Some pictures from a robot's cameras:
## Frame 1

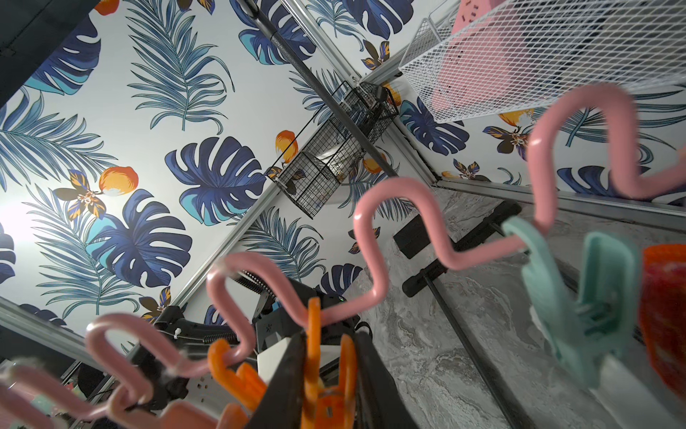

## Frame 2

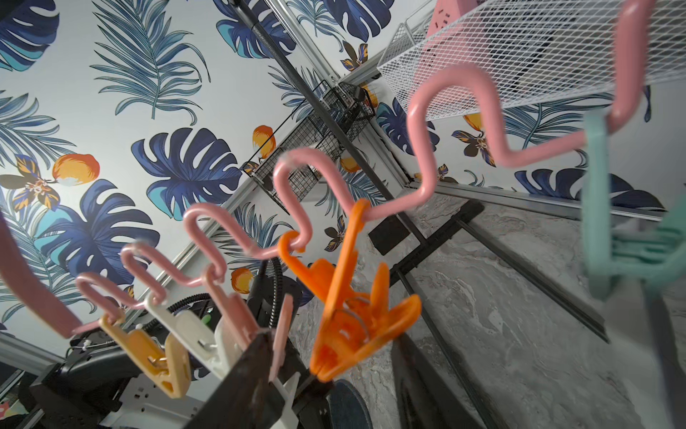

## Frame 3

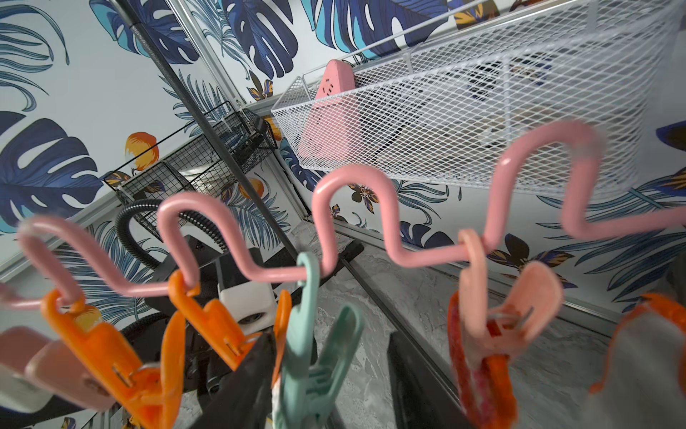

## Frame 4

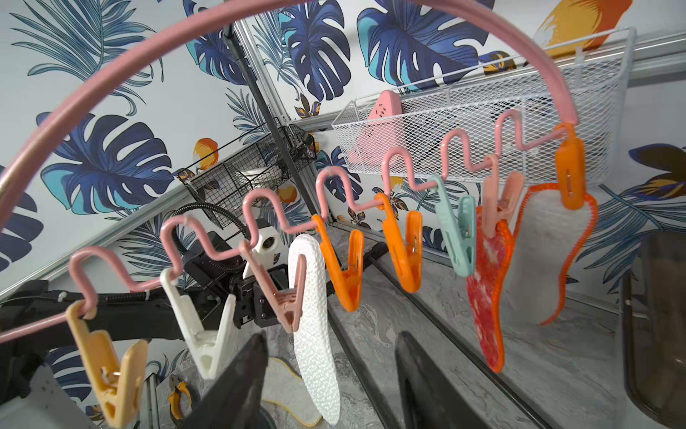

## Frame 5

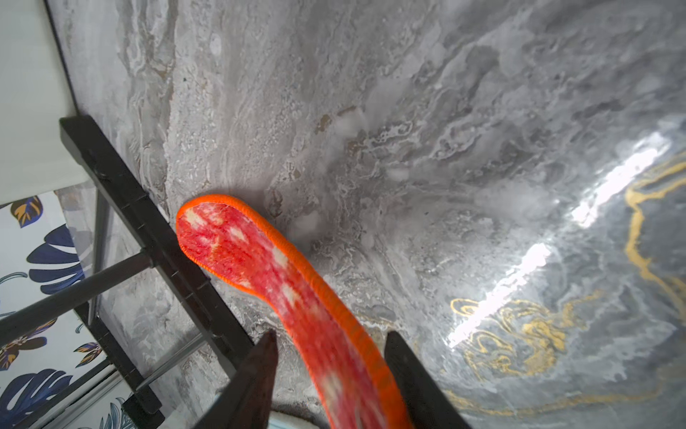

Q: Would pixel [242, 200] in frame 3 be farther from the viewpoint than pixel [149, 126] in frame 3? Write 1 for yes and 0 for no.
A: 1
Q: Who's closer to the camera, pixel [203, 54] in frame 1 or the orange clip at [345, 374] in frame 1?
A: the orange clip at [345, 374] in frame 1
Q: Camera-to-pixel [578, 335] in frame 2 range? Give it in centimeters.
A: 33.6cm
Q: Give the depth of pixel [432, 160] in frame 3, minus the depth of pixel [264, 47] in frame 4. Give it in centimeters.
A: -45.0cm
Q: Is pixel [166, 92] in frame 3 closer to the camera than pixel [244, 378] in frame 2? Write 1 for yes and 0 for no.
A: 0
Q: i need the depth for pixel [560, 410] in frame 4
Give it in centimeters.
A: 34.8cm
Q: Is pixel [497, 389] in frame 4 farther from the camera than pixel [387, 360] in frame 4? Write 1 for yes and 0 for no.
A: 0
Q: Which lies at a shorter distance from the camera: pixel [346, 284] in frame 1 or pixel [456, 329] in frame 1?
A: pixel [456, 329] in frame 1
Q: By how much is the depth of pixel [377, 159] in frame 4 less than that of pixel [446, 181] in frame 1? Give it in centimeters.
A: 35.4cm
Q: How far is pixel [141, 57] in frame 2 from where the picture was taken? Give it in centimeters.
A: 56.8cm
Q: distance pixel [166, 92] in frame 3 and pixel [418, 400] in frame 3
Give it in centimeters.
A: 77.4cm
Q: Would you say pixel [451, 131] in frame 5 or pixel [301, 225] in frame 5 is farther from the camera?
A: pixel [301, 225] in frame 5
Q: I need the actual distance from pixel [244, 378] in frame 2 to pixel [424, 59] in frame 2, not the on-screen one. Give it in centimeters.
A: 38.6cm
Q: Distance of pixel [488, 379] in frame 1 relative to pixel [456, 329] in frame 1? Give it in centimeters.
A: 8.5cm
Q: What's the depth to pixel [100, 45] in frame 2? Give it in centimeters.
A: 53.7cm
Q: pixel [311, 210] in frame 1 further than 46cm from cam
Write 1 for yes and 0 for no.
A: 1
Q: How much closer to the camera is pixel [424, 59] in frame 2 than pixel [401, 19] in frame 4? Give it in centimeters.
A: 8.2cm
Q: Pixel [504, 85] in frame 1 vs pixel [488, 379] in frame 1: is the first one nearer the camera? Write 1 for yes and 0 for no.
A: 1
